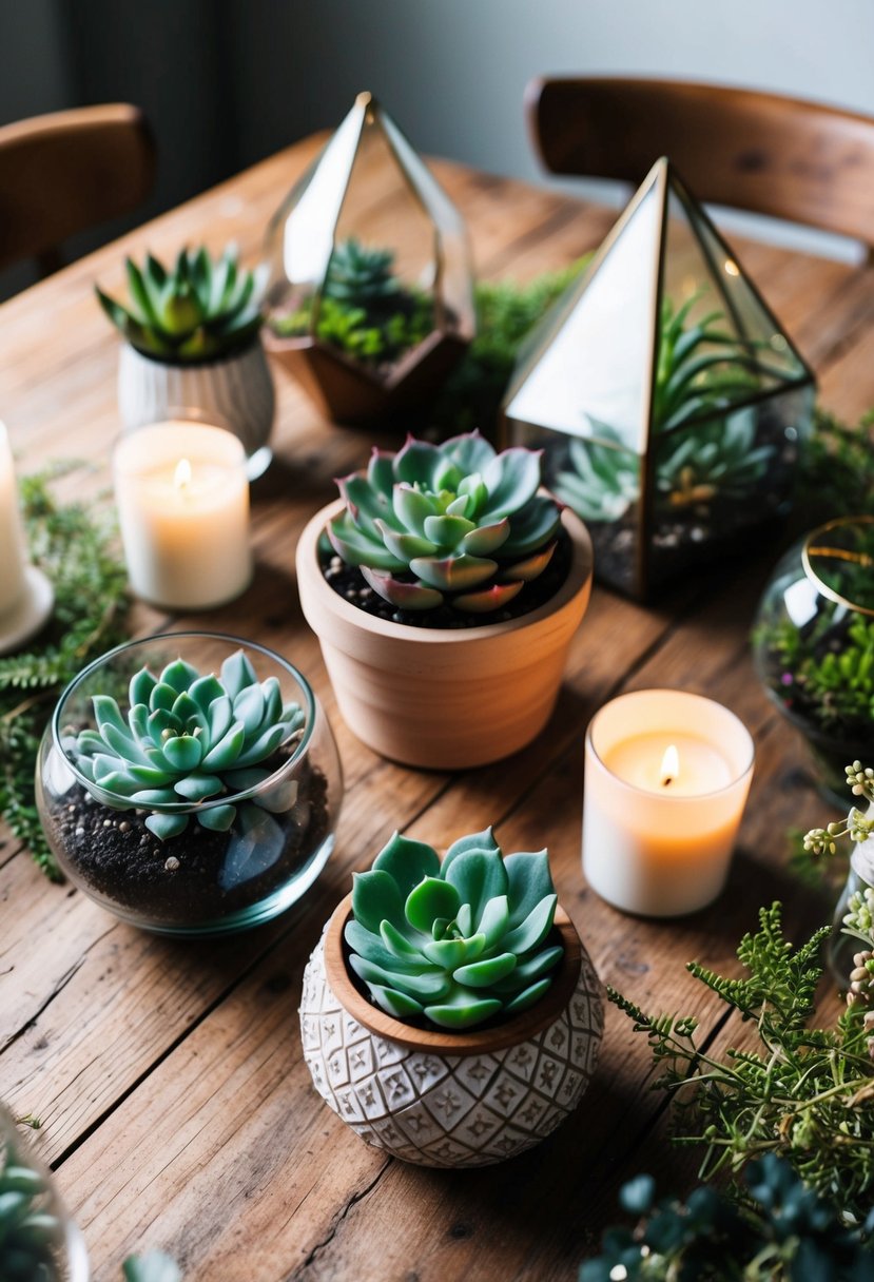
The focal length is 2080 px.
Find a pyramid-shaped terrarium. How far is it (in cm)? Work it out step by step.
Position in the image: (661, 393)
Endpoints: (658, 163), (665, 579)
Size in pixels = sqrt((665 - 658)^2 + (579 - 163)^2) = 416 px
Physical size: about 20.6 cm
Distance = focal length * physical size / size in pixels = 2080 * 20.6 / 416 = 103.0 cm
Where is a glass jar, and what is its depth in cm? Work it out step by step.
Position in the image: (190, 832)
Endpoints: (49, 727), (328, 855)
Size in pixels = sqrt((328 - 49)^2 + (855 - 727)^2) = 307 px
Physical size: about 12.5 cm
Distance = focal length * physical size / size in pixels = 2080 * 12.5 / 307 = 84.7 cm
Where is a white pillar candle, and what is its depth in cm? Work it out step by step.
Position in the image: (663, 800)
Endpoints: (647, 915), (676, 690)
Size in pixels = sqrt((676 - 647)^2 + (915 - 690)^2) = 227 px
Physical size: about 9.7 cm
Distance = focal length * physical size / size in pixels = 2080 * 9.7 / 227 = 88.9 cm
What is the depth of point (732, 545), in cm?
106.5
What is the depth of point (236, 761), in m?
0.842
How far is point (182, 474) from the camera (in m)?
1.016
